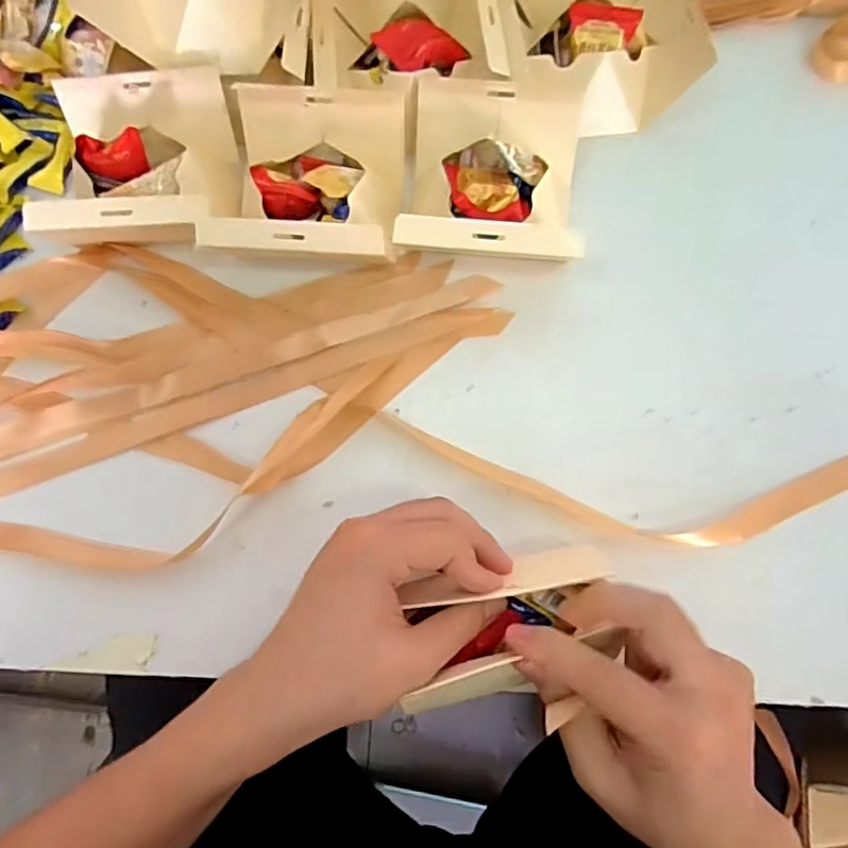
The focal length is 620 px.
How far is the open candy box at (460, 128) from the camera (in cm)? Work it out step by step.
Edges: (392, 240), (581, 240)
Actual span ≈ 14.1 cm
Apparent span = 581 − 392 = 189 px
Depth = focal length × actual span ÷ apparent span = 620 × 14.1 ÷ 189 = 46.3 cm
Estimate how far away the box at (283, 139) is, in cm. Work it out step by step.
Edges: (196, 220), (395, 219)
Actual span ≈ 14.9 cm
Apparent span = √((395 − 196)² + (220 − 219)²) = 199 px
Depth = focal length × actual span ÷ apparent span = 620 × 14.9 ÷ 199 = 46.4 cm
